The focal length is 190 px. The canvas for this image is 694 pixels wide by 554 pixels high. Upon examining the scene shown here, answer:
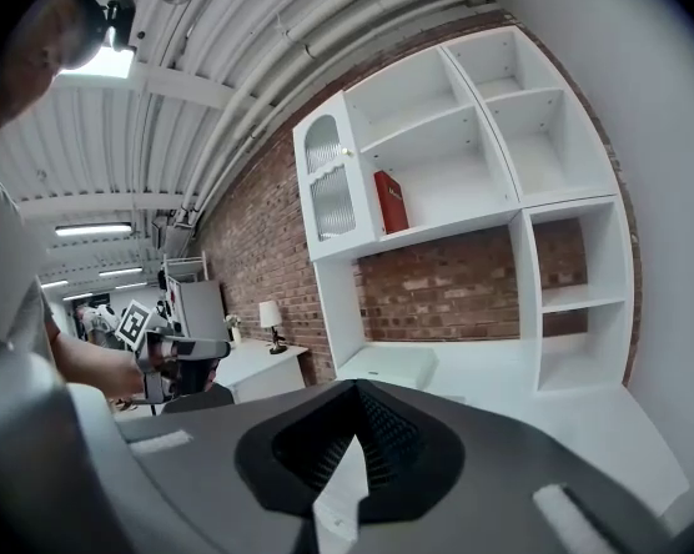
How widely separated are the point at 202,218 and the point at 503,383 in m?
3.909

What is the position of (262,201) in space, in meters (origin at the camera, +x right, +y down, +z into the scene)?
(-0.726, -0.652, 1.507)

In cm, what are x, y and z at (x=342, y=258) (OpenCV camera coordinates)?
(-2.0, -8.1, 83.0)

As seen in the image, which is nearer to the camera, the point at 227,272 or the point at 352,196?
the point at 352,196

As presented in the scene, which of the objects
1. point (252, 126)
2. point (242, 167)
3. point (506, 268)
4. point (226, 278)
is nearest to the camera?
point (506, 268)

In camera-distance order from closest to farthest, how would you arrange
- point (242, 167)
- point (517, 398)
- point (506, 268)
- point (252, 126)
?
point (517, 398)
point (506, 268)
point (252, 126)
point (242, 167)

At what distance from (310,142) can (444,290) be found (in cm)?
84.8

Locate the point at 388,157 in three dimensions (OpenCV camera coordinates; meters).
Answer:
(0.148, -0.443, 0.625)

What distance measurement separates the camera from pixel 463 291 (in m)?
0.694

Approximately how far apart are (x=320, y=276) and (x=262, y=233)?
105.7cm

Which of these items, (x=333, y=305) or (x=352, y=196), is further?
(x=333, y=305)

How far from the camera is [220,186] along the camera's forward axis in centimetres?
197.4

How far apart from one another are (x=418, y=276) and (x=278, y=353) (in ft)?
3.599

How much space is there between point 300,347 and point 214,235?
2149 millimetres

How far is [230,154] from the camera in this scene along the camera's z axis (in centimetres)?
147.1

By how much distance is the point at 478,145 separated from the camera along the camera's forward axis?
50.2cm

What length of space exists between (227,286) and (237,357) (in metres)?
1.158

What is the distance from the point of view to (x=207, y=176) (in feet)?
5.977

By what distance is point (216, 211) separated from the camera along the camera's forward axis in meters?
2.246

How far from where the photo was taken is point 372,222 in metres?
0.564

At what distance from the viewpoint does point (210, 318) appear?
80.10 inches

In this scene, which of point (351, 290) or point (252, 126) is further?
point (252, 126)

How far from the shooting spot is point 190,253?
345.2 centimetres
